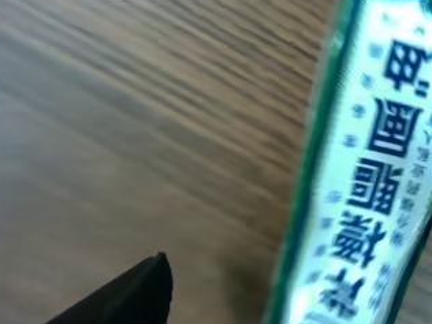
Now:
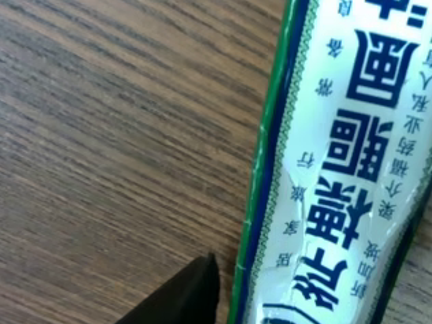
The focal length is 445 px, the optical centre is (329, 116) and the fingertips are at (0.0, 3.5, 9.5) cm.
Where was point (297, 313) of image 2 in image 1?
[322, 323]
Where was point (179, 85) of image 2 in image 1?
[225, 131]
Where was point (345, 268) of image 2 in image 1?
[362, 285]
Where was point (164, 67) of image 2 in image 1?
[214, 116]
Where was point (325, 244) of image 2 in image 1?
[347, 265]
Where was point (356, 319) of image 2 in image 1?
out of view
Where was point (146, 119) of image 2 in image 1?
[196, 158]
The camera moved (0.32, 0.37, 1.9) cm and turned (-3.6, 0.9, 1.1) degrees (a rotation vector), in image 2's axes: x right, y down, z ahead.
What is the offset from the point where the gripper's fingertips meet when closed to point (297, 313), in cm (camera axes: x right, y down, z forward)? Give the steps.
In image 1: (322, 323)
Lens distortion: small
Corrected for the turn = (322, 323) rotated by (3.6, -0.9, -1.1) degrees = (319, 290)
Disparity in y = 290 - 313 = -23 px
Pixels from centre = 290 - 116 = 174 px
Depth = (focal length * move down - pixels from centre * move ahead) / disparity = (445 * 0.37 - 174 * 1.9) / (-23) = (164.65 - 330.6) / (-23) = -165.95 / (-23) = 7.2 cm
Right of the camera = (x - centre x) * depth / focal length = (297 - 329) * 7.2 / 445 = -0.5 cm
Down from the camera = (y - centre y) * depth / focal length = (313 - 116) * 7.2 / 445 = 3.2 cm
Offset = (right, down, depth) - fingertips = (-0.5, 3.2, 7.2) - (0.0, 3.5, 9.5) = (-0.5, -0.3, -2.3) cm
Between the fingers? maybe
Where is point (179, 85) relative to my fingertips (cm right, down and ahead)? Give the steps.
In image 1: (225, 131)
Lens distortion: small
Corrected for the turn = (225, 131) rotated by (3.6, -0.9, -1.1) degrees = (218, 105)
Disparity in x = 218 - 179 = 39 px
Pixels from centre = 218 - 329 = -111 px
Depth = (focal length * move right - pixels from centre * move ahead) / disparity = (445 * 0.32 - (-111) * 1.9) / 39 = (142.4 - (-210.9)) / 39 = 353.3 / 39 = 9.1 cm
Right of the camera = (x - centre x) * depth / focal length = (179 - 329) * 9.1 / 445 = -3.1 cm
Down from the camera = (y - centre y) * depth / focal length = (85 - 116) * 9.1 / 445 = -0.6 cm
Offset = (right, down, depth) - fingertips = (-3.1, -0.6, 9.1) - (0.0, 3.5, 9.5) = (-3.1, -4.1, -0.4) cm
Between the fingers? no
